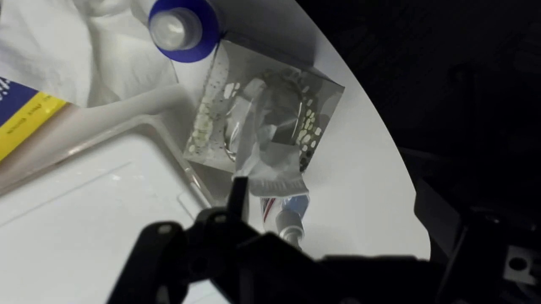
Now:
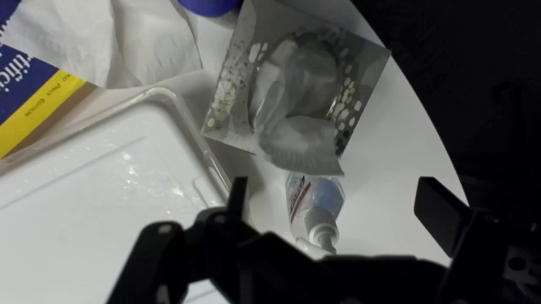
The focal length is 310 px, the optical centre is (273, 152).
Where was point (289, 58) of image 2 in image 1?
[260, 97]
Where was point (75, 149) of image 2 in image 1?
[68, 174]
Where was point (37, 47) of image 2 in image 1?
[16, 72]
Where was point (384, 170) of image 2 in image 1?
[344, 168]
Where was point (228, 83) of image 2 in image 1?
[205, 116]
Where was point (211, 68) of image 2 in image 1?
[187, 82]
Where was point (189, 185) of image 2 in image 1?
[174, 200]
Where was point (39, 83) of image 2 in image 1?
[19, 104]
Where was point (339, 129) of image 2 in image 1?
[302, 150]
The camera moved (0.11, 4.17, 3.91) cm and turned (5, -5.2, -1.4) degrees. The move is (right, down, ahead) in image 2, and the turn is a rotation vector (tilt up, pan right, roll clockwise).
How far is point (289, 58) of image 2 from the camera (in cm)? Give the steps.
Match in image 1: (260, 97)
Lens distortion: small
Corrected for the turn = (260, 97) rotated by (-5, 5.2, 1.4) degrees = (289, 125)
Shift in y = 125 - 58 = 67 px
Pixels from centre = 125 - 152 = -27 px
Depth = (focal length * move down - pixels from centre * move ahead) / shift = (310 * 4.17 - (-27) * 3.91) / 67 = (1292.7 - (-105.57)) / 67 = 1398.27 / 67 = 20.9 cm
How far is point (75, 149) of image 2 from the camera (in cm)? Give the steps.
Match in image 1: (68, 174)
Lens distortion: small
Corrected for the turn = (68, 174) rotated by (-5, 5.2, 1.4) degrees = (104, 195)
Shift in y = 195 - 149 = 46 px
Pixels from centre = 195 - 152 = 43 px
Depth = (focal length * move down - pixels from centre * move ahead) / shift = (310 * 4.17 - 43 * 3.91) / 46 = (1292.7 - 168.13) / 46 = 1124.57 / 46 = 24.4 cm
